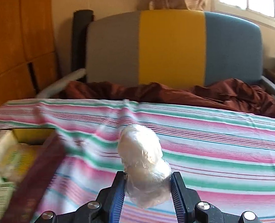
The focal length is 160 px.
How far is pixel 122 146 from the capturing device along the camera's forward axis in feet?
0.38

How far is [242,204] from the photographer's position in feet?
0.46

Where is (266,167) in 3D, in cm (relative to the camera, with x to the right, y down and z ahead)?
(22.4, 8.8, 18.8)

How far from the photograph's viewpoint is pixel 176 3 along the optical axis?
81.4 cm

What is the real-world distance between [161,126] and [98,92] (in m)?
0.33

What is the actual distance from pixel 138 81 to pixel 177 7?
0.57 m

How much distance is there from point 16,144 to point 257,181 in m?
0.46

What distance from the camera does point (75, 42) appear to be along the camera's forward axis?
1026 millimetres

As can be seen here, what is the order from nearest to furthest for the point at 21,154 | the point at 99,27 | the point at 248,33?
the point at 21,154 < the point at 248,33 < the point at 99,27

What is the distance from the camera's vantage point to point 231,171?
19.4cm

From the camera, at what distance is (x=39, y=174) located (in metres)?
0.17

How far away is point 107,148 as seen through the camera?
0.862 feet

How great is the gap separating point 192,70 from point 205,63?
0.281 ft

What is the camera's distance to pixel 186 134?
28.0 centimetres

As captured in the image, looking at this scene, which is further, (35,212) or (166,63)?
(166,63)

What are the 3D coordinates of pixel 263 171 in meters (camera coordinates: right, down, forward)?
(0.209, 0.092, 0.181)

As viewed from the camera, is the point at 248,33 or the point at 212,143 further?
the point at 248,33
